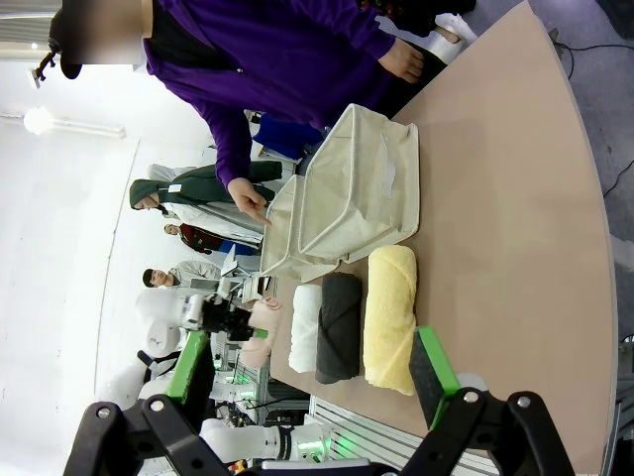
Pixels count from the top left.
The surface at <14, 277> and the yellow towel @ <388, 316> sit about 19.7 ft from each other.
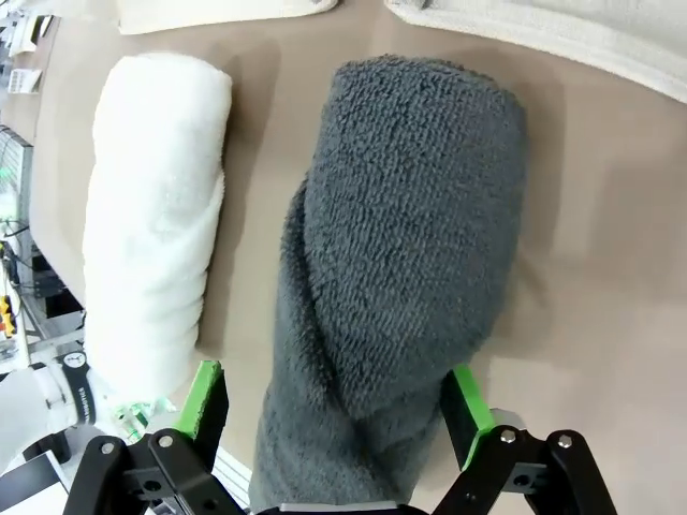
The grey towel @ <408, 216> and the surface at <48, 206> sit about 1.8 ft from each other.
